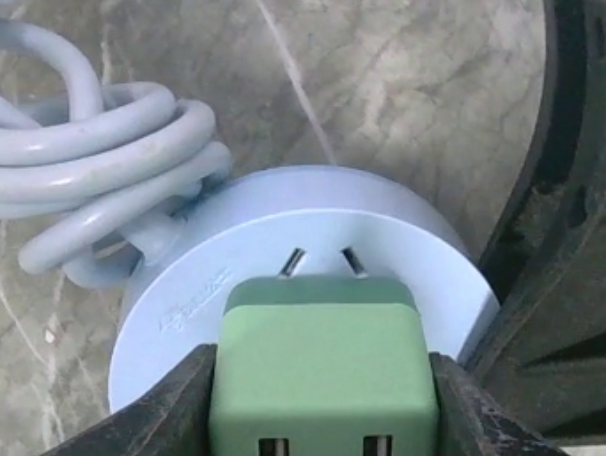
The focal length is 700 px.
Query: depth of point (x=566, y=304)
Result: Point (x=566, y=304) appears at a camera distance of 14.9 centimeters.
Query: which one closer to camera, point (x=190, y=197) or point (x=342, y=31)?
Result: Comparing point (x=190, y=197) with point (x=342, y=31), the nearer to the camera is point (x=190, y=197).
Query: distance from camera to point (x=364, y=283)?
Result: The distance from the camera to point (x=364, y=283) is 14.4 centimeters.
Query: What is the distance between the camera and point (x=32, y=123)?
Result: Looking through the camera, point (x=32, y=123) is about 14.8 centimeters away.
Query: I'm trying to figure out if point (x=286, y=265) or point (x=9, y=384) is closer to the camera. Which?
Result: Of point (x=286, y=265) and point (x=9, y=384), nearest the camera position is point (x=286, y=265).
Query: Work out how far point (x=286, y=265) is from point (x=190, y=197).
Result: The direct distance between point (x=286, y=265) and point (x=190, y=197) works out to 3.1 centimeters.
